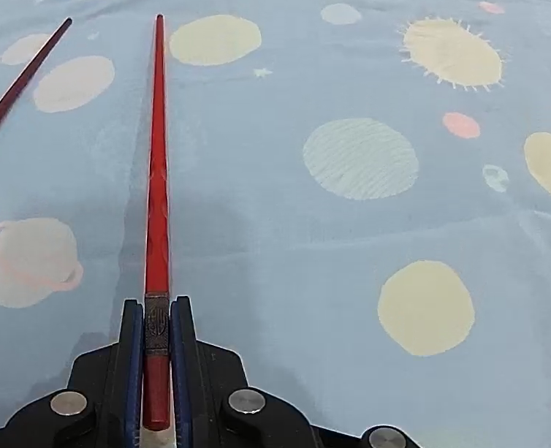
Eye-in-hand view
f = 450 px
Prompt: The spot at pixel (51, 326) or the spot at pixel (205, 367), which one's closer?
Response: The spot at pixel (205, 367).

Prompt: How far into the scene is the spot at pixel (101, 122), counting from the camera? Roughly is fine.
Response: 202 mm.

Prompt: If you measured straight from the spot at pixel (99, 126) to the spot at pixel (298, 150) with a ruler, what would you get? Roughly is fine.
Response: 95 mm.

